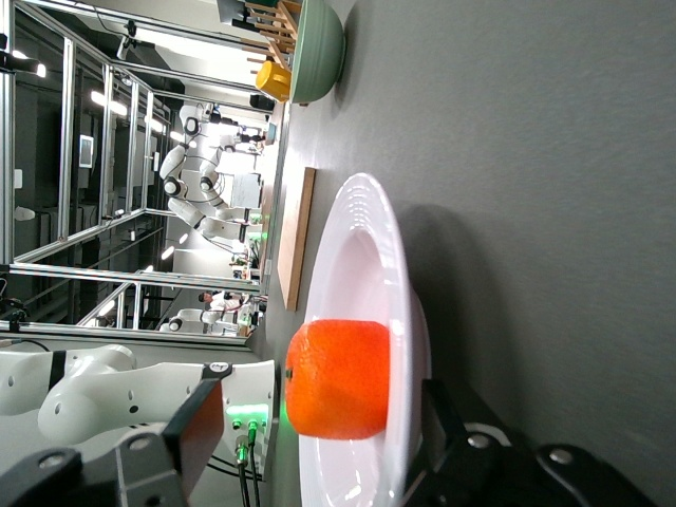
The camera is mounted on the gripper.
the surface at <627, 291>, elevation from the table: 0 millimetres
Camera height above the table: 89 millimetres
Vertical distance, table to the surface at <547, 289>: 0 millimetres
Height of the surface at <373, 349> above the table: 23 millimetres
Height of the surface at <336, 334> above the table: 39 millimetres
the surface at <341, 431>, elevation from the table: 33 millimetres
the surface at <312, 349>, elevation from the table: 51 millimetres
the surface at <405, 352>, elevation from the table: 35 millimetres
